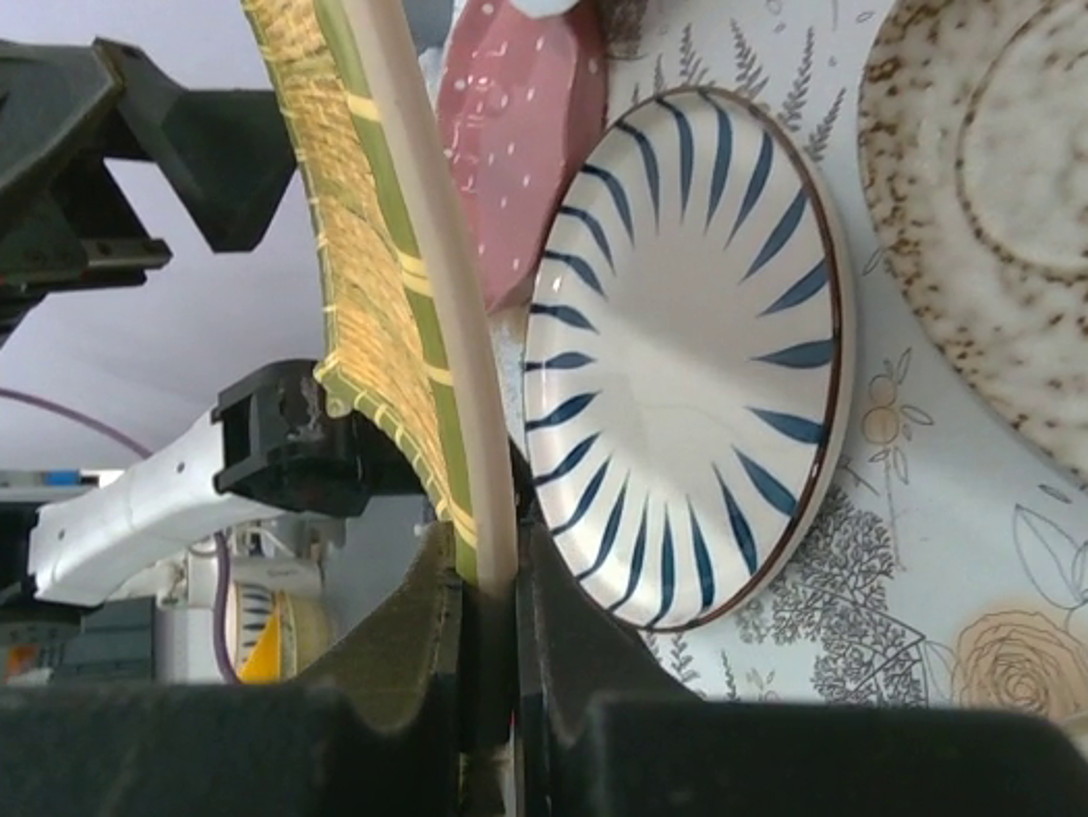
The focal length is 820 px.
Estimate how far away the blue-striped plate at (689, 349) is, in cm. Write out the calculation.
Physical size ≈ 19.0 cm
Edge pixels: (689, 90), (689, 625)
Size in pixels = 625 - 90 = 535 px
Distance = focal length × physical size / size in pixels = 820 × 19.0 / 535 = 29.1 cm
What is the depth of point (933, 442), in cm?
21.7
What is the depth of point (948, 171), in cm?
20.6
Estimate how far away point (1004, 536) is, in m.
0.199
